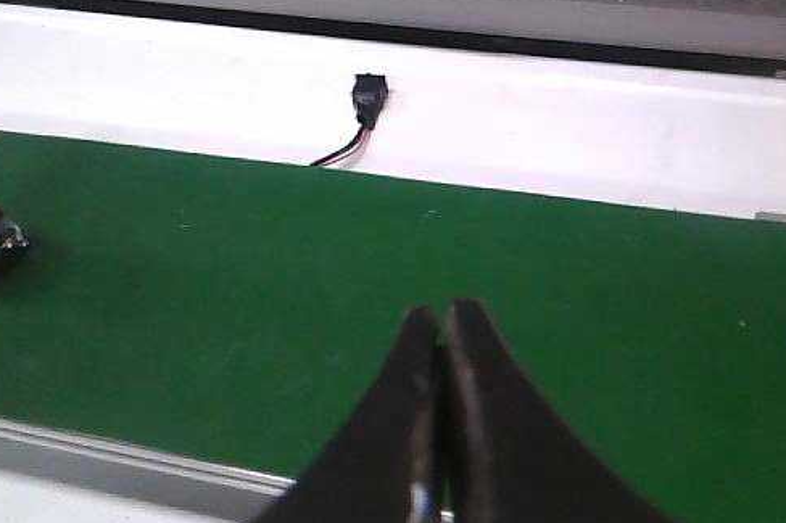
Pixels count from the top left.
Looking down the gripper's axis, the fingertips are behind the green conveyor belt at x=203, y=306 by 0.201 m.
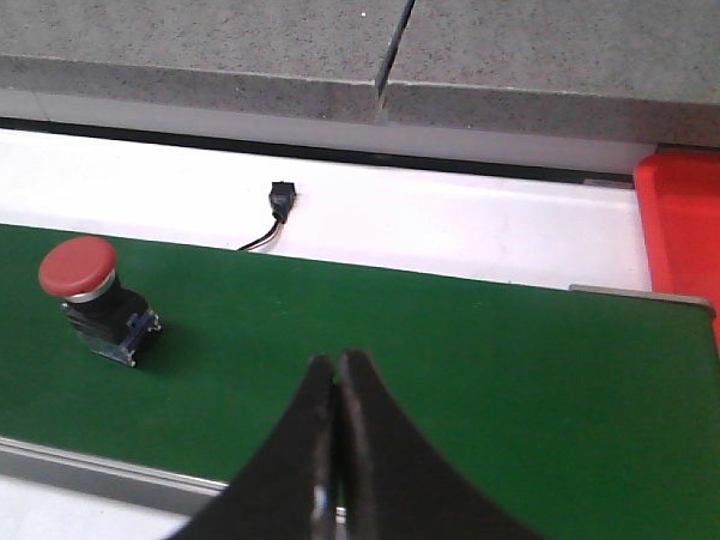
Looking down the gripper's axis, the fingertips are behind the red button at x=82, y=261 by 0.177 m.
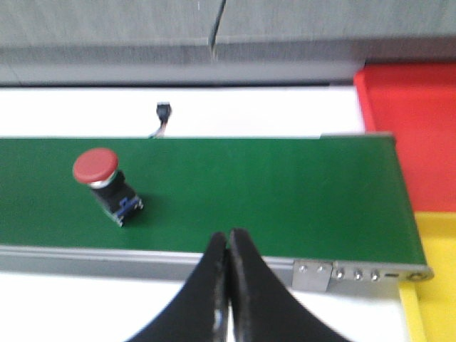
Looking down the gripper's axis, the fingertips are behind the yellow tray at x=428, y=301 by 0.173 m.
